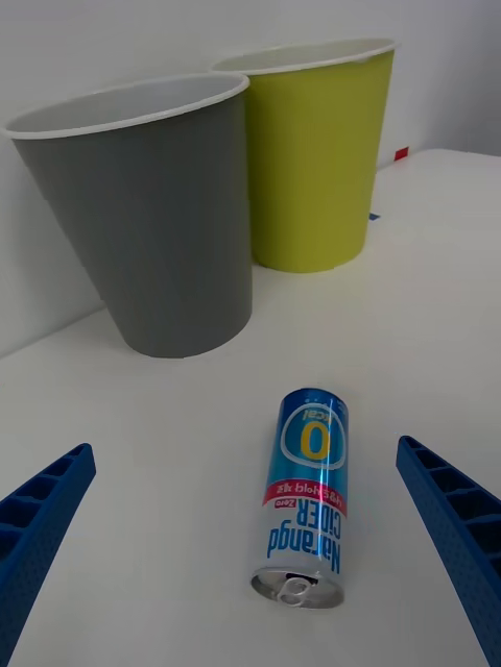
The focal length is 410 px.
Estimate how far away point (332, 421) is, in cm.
28.2
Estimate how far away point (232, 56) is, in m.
0.496
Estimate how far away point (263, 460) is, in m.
0.318
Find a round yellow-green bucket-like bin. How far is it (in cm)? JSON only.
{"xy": [313, 167], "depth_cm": 44.1}
